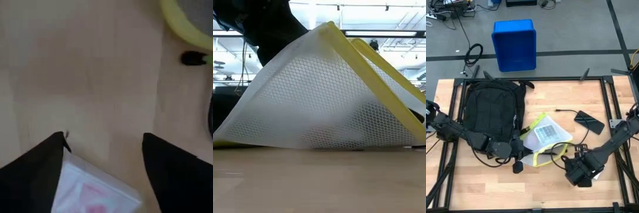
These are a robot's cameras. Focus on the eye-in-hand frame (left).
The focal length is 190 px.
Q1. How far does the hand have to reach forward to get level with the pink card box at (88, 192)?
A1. approximately 3.3 centimetres

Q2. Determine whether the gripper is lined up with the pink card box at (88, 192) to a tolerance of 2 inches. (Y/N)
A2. N

